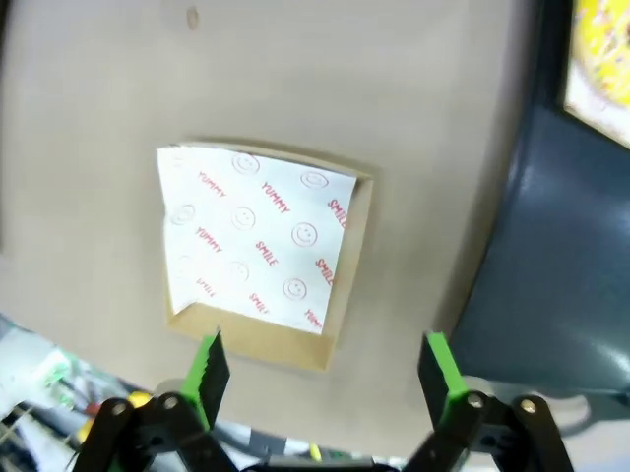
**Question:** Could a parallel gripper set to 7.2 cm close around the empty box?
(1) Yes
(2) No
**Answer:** (2) No

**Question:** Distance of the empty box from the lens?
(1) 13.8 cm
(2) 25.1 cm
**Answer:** (2) 25.1 cm

